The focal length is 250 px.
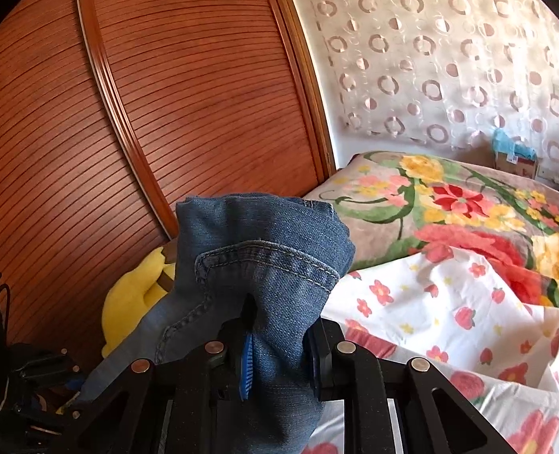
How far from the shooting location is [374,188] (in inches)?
34.07

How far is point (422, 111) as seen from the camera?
139.1 centimetres

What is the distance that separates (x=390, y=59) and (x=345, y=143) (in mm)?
838

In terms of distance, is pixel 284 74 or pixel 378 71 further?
pixel 378 71

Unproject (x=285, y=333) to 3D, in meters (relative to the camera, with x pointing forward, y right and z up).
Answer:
(0.102, 0.003, -0.046)

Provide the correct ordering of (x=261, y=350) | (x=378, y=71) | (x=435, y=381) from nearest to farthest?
(x=435, y=381) < (x=261, y=350) < (x=378, y=71)

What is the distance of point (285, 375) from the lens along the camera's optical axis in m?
0.100

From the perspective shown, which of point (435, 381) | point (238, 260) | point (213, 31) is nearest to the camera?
point (435, 381)

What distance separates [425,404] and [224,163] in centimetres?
75.9

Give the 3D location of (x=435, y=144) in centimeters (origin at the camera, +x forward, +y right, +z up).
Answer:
(146.3, 109.8, 59.7)

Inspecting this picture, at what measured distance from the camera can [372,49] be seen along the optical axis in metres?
1.329

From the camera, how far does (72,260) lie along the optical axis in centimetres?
43.7

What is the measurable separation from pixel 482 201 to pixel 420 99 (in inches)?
41.32

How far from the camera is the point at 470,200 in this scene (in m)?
0.694

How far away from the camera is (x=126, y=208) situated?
0.529m

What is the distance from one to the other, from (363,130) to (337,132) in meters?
0.252

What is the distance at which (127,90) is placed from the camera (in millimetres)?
463

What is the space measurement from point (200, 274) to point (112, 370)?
141mm

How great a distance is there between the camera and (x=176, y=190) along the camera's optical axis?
638mm

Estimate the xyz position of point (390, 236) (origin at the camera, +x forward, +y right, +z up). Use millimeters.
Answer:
(643, 305, -22)

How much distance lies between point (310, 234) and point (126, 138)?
22.33 inches

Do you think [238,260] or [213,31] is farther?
[213,31]

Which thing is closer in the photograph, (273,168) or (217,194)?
(217,194)
